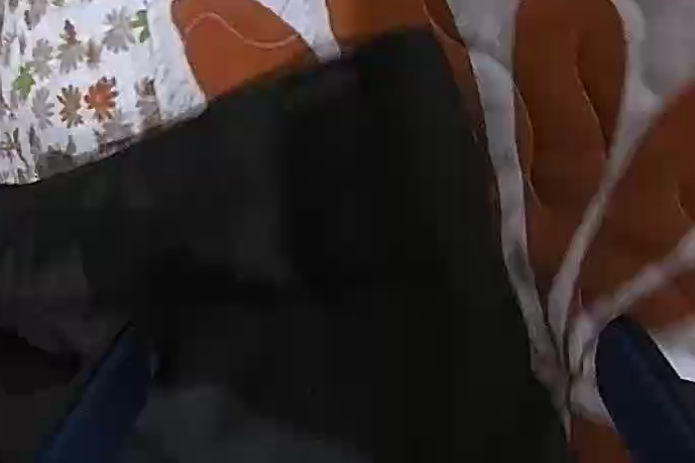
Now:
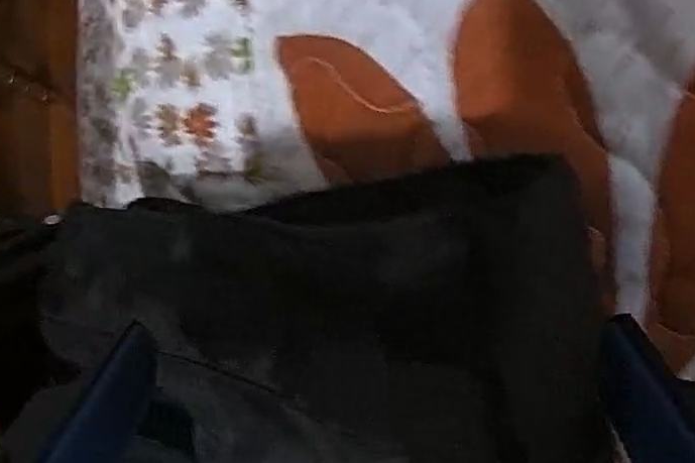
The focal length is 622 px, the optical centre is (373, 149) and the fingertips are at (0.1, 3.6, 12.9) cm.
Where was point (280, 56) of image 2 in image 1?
[176, 18]
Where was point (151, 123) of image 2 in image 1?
[53, 109]
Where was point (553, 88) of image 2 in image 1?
[414, 2]
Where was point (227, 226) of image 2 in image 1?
[145, 151]
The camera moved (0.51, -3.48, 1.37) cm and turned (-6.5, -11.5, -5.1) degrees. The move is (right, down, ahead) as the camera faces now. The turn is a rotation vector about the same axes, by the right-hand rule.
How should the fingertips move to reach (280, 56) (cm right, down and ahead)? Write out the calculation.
In image 1: (176, 18)
Lens distortion: small
Without the rotation = (176, 18) rotated by (6.5, 11.5, 5.1) degrees = (318, -63)
Parallax in y = -63 - 56 = -119 px
Pixels from centre = -63 - 149 = -212 px
Depth = (focal length × move down - pixels from centre × move ahead) / parallax = (622 × (-3.48) - (-212) × 1.37) / (-119) = (-2164.56 - (-290.44)) / (-119) = -1874.12 / (-119) = 15.7 cm
Right of the camera = (x - centre x) × depth / focal length = (280 - 373) × 15.7 / 622 = -2.3 cm
Down from the camera = (y - centre y) × depth / focal length = (56 - 149) × 15.7 / 622 = -2.3 cm
Offset = (right, down, depth) - fingertips = (-2.3, -2.3, 15.7) - (0.1, 3.6, 12.9) = (-2.4, -5.9, 2.8) cm
Between the fingers? no
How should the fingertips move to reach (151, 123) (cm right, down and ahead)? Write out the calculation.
In image 1: (53, 109)
Lens distortion: large, but it has little effect on this depth
Without the rotation = (53, 109) rotated by (6.5, 11.5, 5.1) degrees = (202, 22)
Parallax in y = 22 - 123 = -101 px
Pixels from centre = 22 - 149 = -127 px
Depth = (focal length × move down - pixels from centre × move ahead) / parallax = (622 × (-3.48) - (-127) × 1.37) / (-101) = (-2164.56 - (-173.99)) / (-101) = -1990.57 / (-101) = 19.7 cm
Right of the camera ≈ -7.4 cm
Down from the camera ≈ -0.9 cm
Offset = (right, down, depth) - fingertips = (-7.4, -0.9, 19.7) - (0.1, 3.6, 12.9) = (-7.5, -4.5, 6.8) cm
Between the fingers? no
